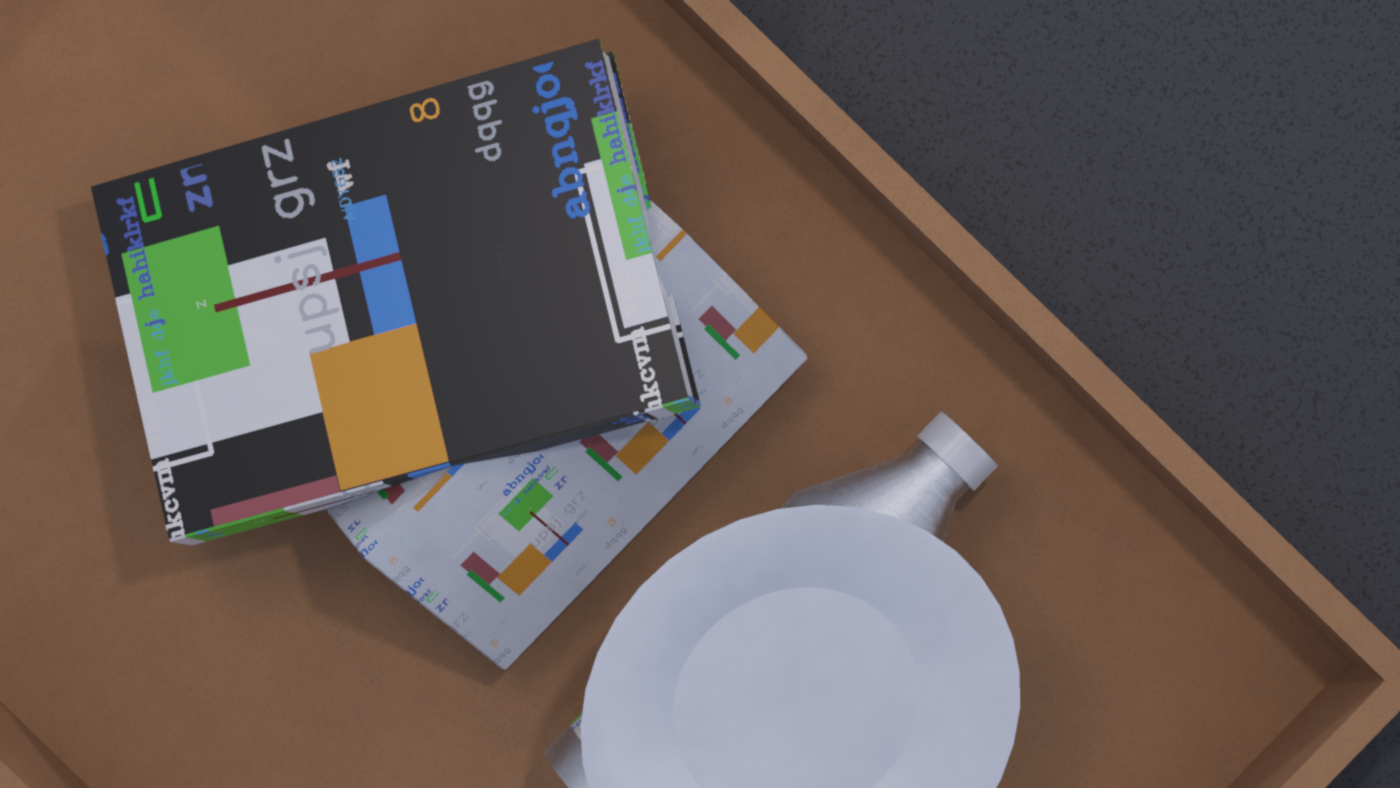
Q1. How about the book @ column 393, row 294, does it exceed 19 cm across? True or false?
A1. false

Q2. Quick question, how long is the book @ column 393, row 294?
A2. about 20 cm

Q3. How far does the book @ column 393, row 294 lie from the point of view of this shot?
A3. about 123 cm

